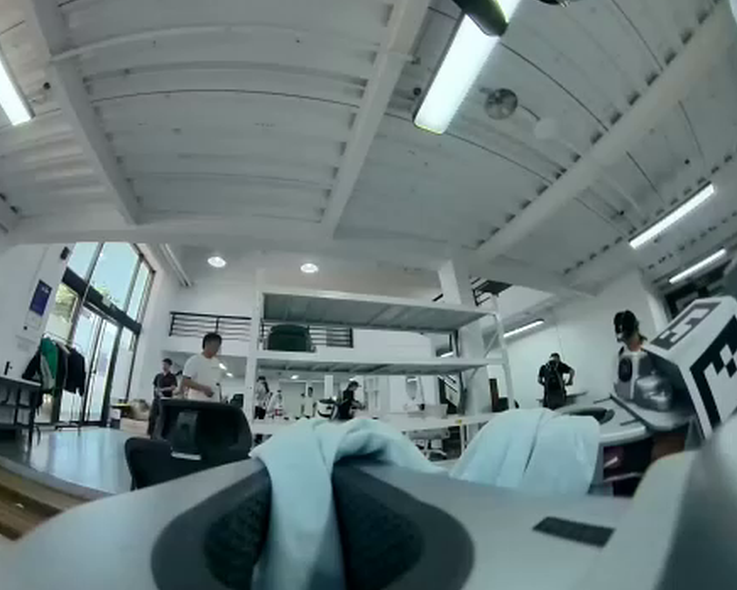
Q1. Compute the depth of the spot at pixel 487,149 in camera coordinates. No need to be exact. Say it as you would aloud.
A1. One hundred ninety-seven centimetres.

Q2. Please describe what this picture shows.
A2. The picture shows a wide-angle view of a bright, white-walled workspace with a high beamed ceiling, in which several people stand beyond a metal shelving unit and pale blue fabric is draped in the foreground.

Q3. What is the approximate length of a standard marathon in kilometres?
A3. Approximately 42.2 kilometres

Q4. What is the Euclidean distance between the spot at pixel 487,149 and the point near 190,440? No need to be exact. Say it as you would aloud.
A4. Two hundred sixty centimetres.

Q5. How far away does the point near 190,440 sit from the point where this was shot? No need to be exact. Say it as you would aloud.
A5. Fifty-two centimetres.

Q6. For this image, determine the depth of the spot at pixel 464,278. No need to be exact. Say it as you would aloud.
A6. Two hundred ninety-seven centimetres.

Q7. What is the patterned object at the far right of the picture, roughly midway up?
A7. A block with black-and-white marker patterns

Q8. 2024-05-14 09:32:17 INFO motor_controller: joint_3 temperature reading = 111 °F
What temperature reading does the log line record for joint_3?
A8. 111 °F

